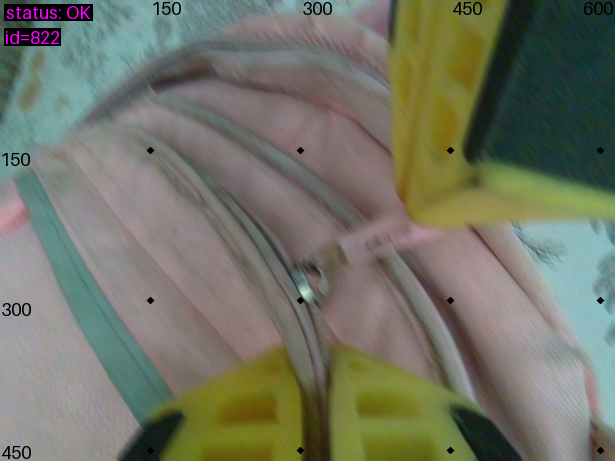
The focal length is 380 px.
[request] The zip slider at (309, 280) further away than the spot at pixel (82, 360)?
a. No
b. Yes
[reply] a
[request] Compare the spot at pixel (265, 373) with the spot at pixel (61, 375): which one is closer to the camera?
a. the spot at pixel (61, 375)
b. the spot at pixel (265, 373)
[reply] b
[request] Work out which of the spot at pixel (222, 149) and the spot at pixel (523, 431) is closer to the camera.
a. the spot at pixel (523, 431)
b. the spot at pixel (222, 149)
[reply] a
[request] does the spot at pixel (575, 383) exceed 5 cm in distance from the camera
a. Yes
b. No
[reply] a
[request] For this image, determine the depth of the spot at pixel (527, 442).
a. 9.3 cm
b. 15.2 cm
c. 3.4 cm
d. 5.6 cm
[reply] a
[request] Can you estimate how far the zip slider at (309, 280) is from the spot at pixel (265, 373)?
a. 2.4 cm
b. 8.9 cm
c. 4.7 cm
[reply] a
